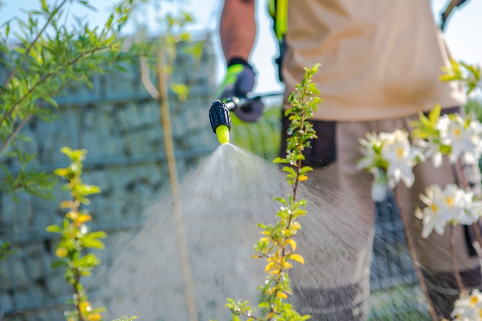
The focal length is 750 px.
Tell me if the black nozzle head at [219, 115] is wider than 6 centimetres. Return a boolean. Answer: False
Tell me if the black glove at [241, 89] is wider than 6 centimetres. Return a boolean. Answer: True
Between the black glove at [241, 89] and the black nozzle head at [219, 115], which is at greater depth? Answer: The black glove.
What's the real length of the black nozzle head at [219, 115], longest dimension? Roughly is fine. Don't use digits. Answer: Five centimetres.
